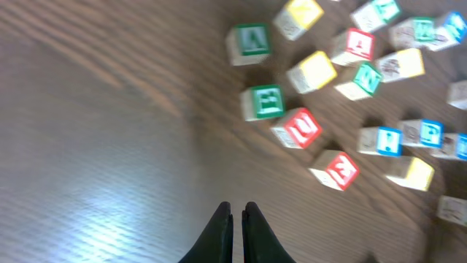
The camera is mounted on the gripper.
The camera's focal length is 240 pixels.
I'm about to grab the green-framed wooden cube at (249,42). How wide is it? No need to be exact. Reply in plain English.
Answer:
Side to side, the width of the green-framed wooden cube at (249,42) is about 4cm.
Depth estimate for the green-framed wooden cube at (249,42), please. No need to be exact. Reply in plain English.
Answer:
From the viewpoint of this photo, the green-framed wooden cube at (249,42) is 22cm away.
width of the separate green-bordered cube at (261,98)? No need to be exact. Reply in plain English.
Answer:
For the separate green-bordered cube at (261,98), the width is 4cm.
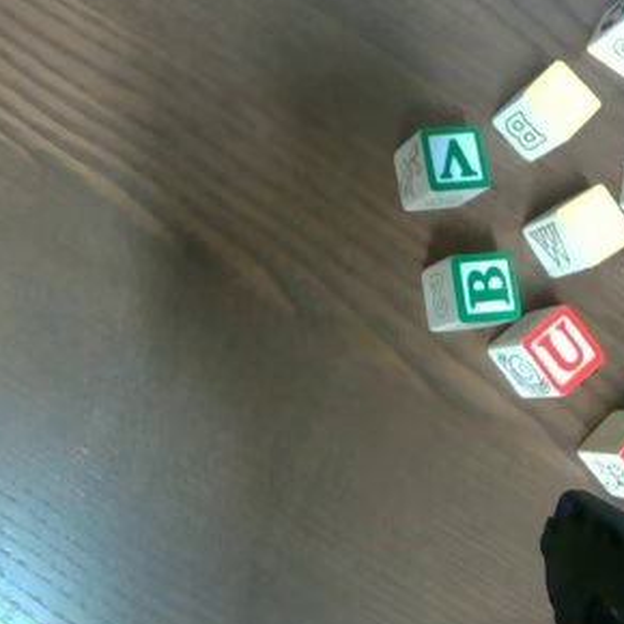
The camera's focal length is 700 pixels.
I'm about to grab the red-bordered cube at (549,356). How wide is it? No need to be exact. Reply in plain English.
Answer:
Side to side, the width of the red-bordered cube at (549,356) is about 4cm.
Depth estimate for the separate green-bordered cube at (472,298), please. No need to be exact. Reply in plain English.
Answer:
From the viewpoint of this photo, the separate green-bordered cube at (472,298) is 30cm away.
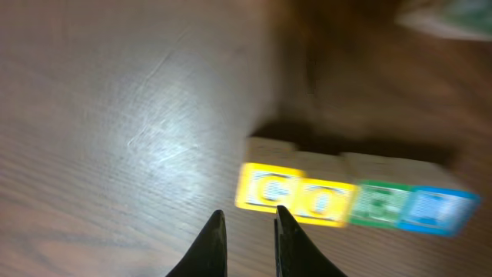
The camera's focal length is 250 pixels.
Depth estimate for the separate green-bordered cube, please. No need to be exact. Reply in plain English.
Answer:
From the viewpoint of this photo, the separate green-bordered cube is 13cm away.
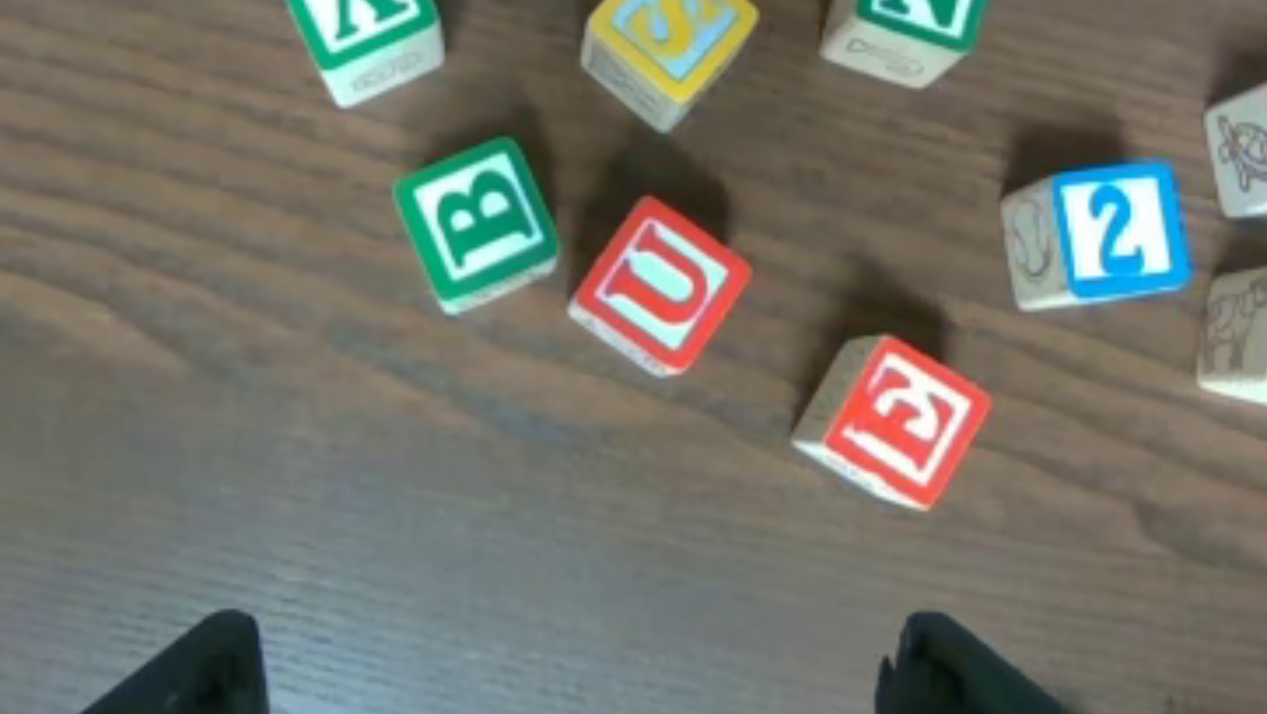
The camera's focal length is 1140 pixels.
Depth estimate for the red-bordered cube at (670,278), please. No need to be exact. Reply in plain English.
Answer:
From the viewpoint of this photo, the red-bordered cube at (670,278) is 26cm away.
